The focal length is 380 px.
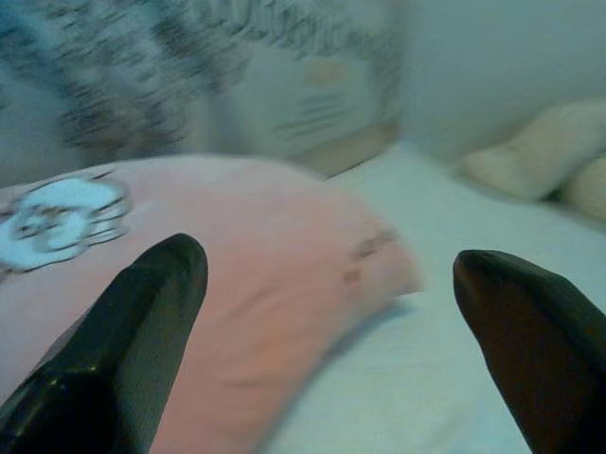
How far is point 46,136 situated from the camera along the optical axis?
0.305 metres

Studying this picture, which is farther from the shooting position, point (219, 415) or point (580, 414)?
point (219, 415)

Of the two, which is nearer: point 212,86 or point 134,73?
point 134,73

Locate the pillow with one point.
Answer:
(219,274)

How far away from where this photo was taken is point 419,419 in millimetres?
339

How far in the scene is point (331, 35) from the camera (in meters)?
0.745

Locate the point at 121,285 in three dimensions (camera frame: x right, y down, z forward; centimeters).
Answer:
(-3.4, 1.1, 7.1)

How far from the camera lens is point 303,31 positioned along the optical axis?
2.082 ft

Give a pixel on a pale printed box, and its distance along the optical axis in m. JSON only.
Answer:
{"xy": [312, 105], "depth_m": 0.740}

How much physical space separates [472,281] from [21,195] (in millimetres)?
304

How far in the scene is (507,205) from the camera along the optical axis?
0.938 m

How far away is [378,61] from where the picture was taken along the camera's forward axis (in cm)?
100.1

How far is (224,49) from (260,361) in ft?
1.236

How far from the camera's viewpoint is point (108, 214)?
27.2 cm

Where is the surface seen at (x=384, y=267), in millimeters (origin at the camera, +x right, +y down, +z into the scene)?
(74, 39, 354)

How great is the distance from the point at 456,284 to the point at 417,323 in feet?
1.232

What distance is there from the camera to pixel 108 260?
24.6 cm

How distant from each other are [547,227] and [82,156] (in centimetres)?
91.4

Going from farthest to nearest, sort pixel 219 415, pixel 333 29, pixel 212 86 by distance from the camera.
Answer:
pixel 333 29 → pixel 212 86 → pixel 219 415
